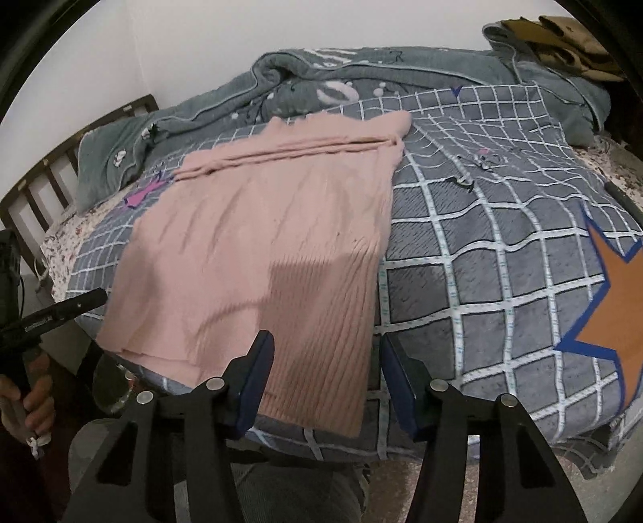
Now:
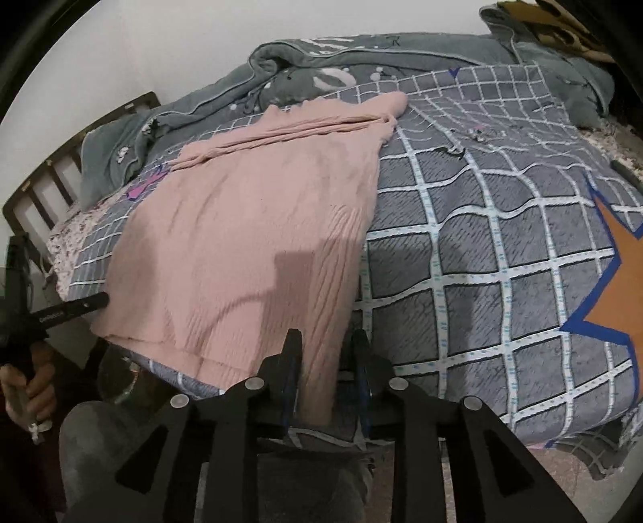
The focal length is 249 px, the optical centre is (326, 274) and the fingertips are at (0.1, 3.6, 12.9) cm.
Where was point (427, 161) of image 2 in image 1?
[439, 192]
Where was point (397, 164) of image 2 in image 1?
[410, 194]
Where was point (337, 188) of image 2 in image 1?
[350, 213]
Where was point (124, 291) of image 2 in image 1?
[131, 305]
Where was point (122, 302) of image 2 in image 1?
[130, 316]
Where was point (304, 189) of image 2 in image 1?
[315, 211]
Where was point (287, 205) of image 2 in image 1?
[298, 227]
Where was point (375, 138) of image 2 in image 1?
[386, 163]
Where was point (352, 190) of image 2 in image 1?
[366, 216]
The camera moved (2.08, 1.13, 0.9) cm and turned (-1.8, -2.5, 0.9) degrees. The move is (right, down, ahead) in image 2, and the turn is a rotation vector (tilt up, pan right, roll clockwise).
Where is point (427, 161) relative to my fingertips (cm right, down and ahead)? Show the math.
Match in image 1: (439, 192)
Lens distortion: large, but it mostly cancels out here
With the camera's turn undone = (439, 192) rotated by (1.8, 2.5, -0.9) degrees = (452, 179)
Parallax in x = 452 - 427 = 25 px
Pixels from centre = 452 - 326 = 126 px
Depth = (focal length * move right - pixels from centre * move ahead) / parallax = (249 * 2.08 - 126 * 0.9) / 25 = (517.92 - 113.4) / 25 = 404.52 / 25 = 16.2 cm
Right of the camera: about 7.6 cm
Down from the camera: about -8.5 cm
From the fingertips = (right, down, depth) - fingertips = (7.6, -8.5, 16.2) - (0.1, 3.6, 12.9) = (7.5, -12.1, 3.3) cm
Would closing now pinch that exact spot? no
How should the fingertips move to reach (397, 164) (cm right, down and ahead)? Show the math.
Match in image 1: (410, 194)
Lens distortion: large, but it mostly cancels out here
With the camera's turn undone = (410, 194) rotated by (1.8, 2.5, -0.9) degrees = (422, 182)
Parallax in x = 422 - 397 = 25 px
Pixels from centre = 422 - 326 = 96 px
Depth = (focal length * move right - pixels from centre * move ahead) / parallax = (249 * 2.08 - 96 * 0.9) / 25 = (517.92 - 86.4) / 25 = 431.52 / 25 = 17.3 cm
Right of the camera: about 5.5 cm
Down from the camera: about -8.5 cm
From the fingertips = (right, down, depth) - fingertips = (5.5, -8.5, 17.3) - (0.1, 3.6, 12.9) = (5.4, -12.1, 4.4) cm
Would closing now pinch that exact spot? no
